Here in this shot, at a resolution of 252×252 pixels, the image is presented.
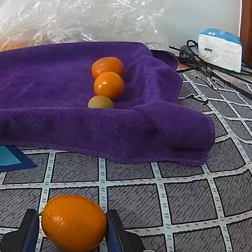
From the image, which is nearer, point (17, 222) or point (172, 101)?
point (17, 222)

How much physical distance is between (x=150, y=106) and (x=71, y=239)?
11.0 cm

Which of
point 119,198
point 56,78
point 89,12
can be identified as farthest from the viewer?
point 89,12

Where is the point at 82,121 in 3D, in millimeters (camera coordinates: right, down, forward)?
(-34, -4, 162)

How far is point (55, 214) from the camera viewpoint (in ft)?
0.300

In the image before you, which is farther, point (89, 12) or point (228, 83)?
point (89, 12)

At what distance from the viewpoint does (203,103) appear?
0.782 feet

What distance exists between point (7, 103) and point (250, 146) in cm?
28.2

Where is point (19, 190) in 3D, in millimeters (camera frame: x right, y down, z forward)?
(-80, 48, 139)

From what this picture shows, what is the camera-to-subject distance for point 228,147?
18.0 cm

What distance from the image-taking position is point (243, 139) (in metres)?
0.198

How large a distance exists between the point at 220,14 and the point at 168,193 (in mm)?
527

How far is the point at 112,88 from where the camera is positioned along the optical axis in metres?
0.224

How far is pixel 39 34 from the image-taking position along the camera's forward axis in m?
0.388

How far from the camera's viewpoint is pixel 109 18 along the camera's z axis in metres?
0.388

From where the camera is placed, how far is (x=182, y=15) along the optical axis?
461mm

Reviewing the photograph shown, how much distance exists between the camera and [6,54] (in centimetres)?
32.1

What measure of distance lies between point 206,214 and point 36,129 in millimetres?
150

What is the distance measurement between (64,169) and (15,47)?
332mm

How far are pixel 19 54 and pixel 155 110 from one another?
285 millimetres

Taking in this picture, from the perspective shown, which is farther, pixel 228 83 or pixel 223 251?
pixel 228 83

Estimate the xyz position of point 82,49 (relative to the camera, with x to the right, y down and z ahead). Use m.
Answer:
(-0.065, -0.127, 0.324)

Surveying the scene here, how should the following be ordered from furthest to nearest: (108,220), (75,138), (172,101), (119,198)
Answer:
(172,101)
(75,138)
(119,198)
(108,220)
